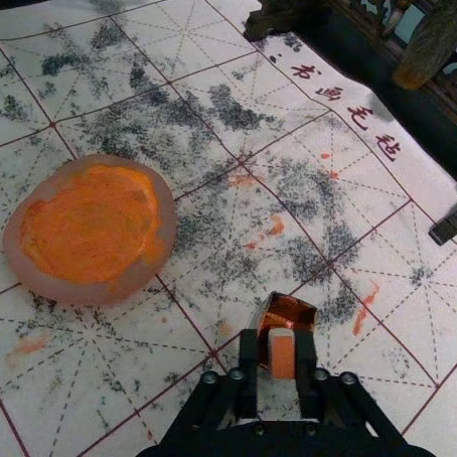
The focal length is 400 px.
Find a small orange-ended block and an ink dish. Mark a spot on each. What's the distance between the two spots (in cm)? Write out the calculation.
Small orange-ended block: at (282, 356), depth ~ 14.8 cm
Ink dish: at (69, 292), depth ~ 21.7 cm
Difference in the image plane ~ 11.3 cm
Depth difference = 21.7 - 14.8 = 6.9 cm
Straight-line distance = sqrt(difference in the image plane**2 + depth difference**2) = sqrt(11.3**2 + 6.9**2) = 13.2 cm
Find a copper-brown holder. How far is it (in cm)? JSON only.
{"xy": [290, 306], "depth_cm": 20.6}
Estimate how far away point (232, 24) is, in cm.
38.6
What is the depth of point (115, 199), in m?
0.252
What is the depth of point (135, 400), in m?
0.208
